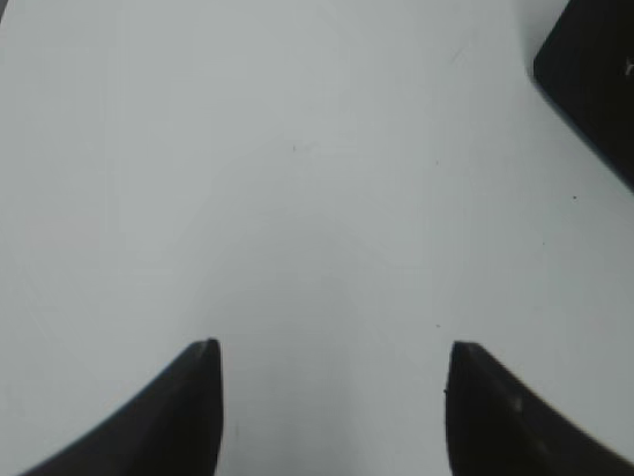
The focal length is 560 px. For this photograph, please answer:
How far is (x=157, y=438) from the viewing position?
3.24 inches

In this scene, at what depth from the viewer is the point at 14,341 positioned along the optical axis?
0.354 meters

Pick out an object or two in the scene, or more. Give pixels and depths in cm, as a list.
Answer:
- bag (621, 77): 35.6 cm

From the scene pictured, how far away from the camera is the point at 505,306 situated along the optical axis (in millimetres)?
343

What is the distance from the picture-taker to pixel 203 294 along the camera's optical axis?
1.189 feet

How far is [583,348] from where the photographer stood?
1.073 feet

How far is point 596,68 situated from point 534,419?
1.158 feet

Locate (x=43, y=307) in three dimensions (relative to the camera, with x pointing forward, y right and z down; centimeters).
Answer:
(36.5, -17.4, 4.4)

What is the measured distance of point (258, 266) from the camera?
37.0cm

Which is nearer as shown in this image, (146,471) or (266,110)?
(146,471)

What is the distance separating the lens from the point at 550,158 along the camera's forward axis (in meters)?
0.398

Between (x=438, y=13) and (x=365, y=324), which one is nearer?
(x=365, y=324)

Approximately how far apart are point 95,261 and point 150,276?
41 millimetres

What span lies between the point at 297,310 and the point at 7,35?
376 mm

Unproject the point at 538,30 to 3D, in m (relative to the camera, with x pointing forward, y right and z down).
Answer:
(0.465, 0.182, -0.170)

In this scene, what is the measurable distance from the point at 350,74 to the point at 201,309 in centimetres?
22.4

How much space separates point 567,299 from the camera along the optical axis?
0.343 metres

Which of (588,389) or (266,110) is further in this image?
(266,110)
